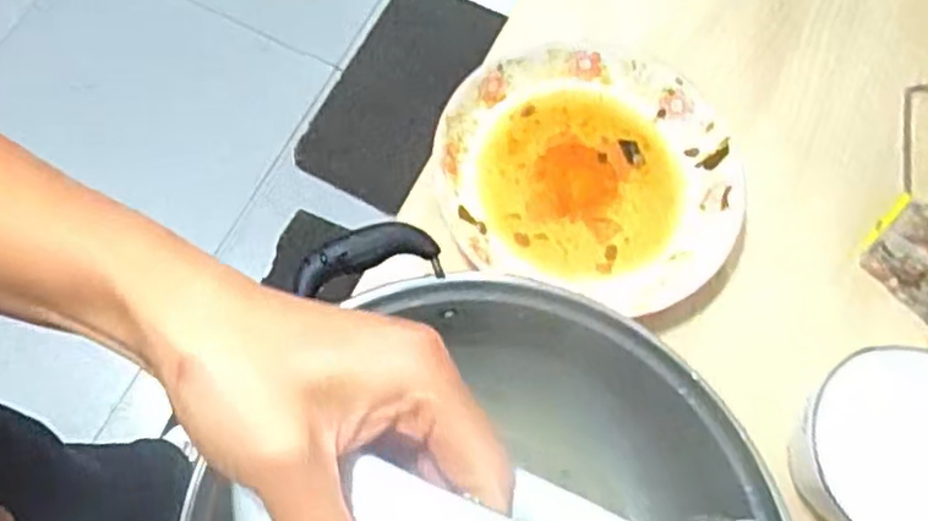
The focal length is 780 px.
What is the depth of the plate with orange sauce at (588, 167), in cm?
53.9
